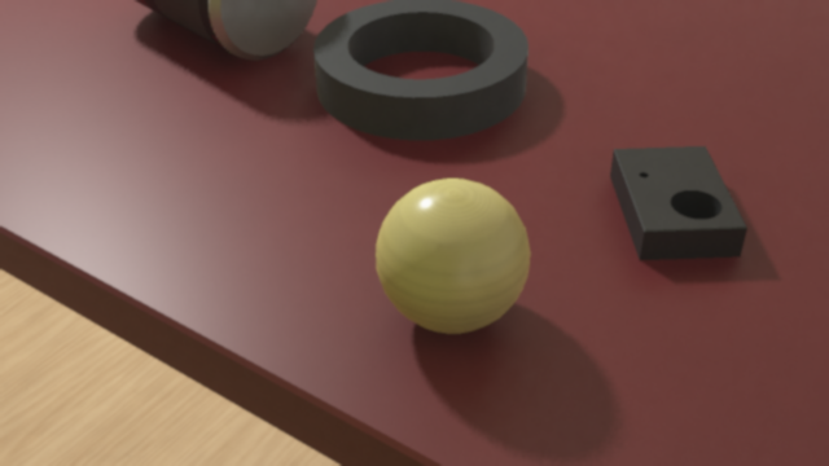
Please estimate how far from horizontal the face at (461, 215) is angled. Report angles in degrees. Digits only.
23
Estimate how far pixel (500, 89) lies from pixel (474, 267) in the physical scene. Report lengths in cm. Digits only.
16.7
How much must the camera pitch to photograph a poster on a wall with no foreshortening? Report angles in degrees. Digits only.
38
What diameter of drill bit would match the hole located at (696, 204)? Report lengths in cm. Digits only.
2.1
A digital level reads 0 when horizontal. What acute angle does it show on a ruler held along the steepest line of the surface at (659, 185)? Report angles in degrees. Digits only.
0
